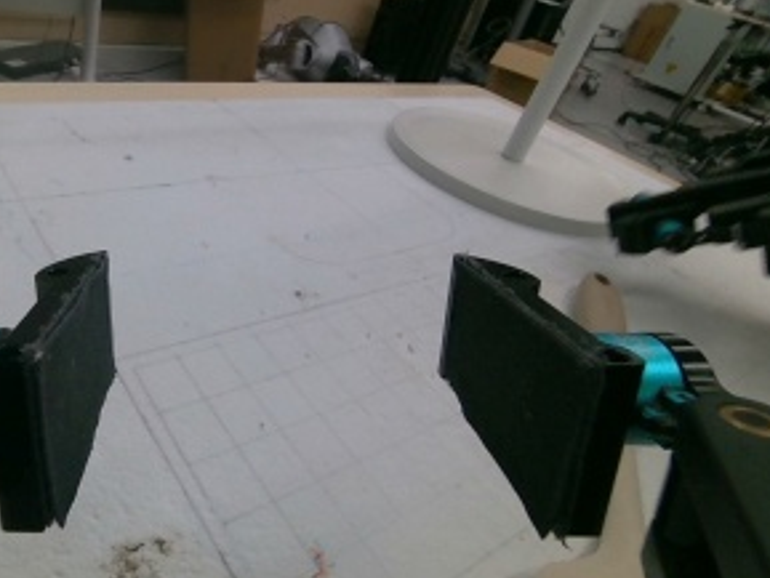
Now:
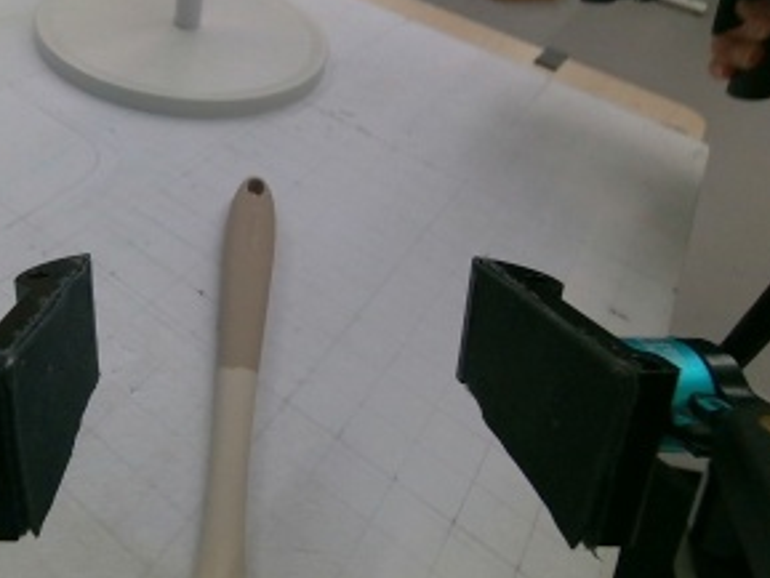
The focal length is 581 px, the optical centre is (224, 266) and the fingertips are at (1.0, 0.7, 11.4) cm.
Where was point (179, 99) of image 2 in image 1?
[516, 206]
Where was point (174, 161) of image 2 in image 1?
[514, 248]
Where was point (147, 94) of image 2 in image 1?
[490, 195]
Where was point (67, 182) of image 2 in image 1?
[433, 237]
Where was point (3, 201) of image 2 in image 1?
[388, 236]
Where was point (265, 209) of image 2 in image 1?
[613, 294]
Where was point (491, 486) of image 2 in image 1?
out of view
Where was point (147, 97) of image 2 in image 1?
[489, 197]
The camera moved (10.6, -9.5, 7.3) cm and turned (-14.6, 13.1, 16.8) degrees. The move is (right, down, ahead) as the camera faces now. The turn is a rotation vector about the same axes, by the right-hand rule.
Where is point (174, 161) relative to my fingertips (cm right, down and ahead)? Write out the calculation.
Match in image 1: (514, 248)
Lens distortion: small
Corrected for the turn = (514, 248) rotated by (14.6, -13.1, -16.8) degrees = (337, 41)
Parallax in x = 337 − 174 = 163 px
Pixels from centre = 337 − 224 = 113 px
Depth = (focal length × move right − pixels from centre × move ahead) / parallax = (581 × 10.6 − 113 × 7.3) / 163 = (6158.6 − 824.9) / 163 = 5333.7 / 163 = 32.7 cm
Right of the camera = (x − centre x) × depth / focal length = (174 − 224) × 32.7 / 581 = -2.8 cm
Down from the camera = (y − centre y) × depth / focal length = (161 − 266) × 32.7 / 581 = -5.9 cm
Offset = (right, down, depth) − fingertips = (-2.8, -5.9, 32.7) − (1.0, 0.7, 11.4) = (-3.8, -6.6, 21.3) cm
Is that point where the fingertips would close? no
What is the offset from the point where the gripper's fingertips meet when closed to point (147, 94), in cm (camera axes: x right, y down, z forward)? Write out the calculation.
Match in image 1: (490, 195)
Lens distortion: small
Corrected for the turn = (490, 195) rotated by (14.6, -13.1, -16.8) degrees = (305, -9)
Parallax in x = 305 − 147 = 158 px
Pixels from centre = 305 − 224 = 81 px
Depth = (focal length × move right − pixels from centre × move ahead) / parallax = (581 × 10.6 − 81 × 7.3) / 158 = (6158.6 − 591.3) / 158 = 5567.3 / 158 = 35.2 cm
Right of the camera = (x − centre x) × depth / focal length = (147 − 224) × 35.2 / 581 = -4.7 cm
Down from the camera = (y − centre y) × depth / focal length = (94 − 266) × 35.2 / 581 = -10.4 cm
Offset = (right, down, depth) − fingertips = (-4.7, -10.4, 35.2) − (1.0, 0.7, 11.4) = (-5.7, -11.1, 23.8) cm
Is that point where the fingertips would close? no
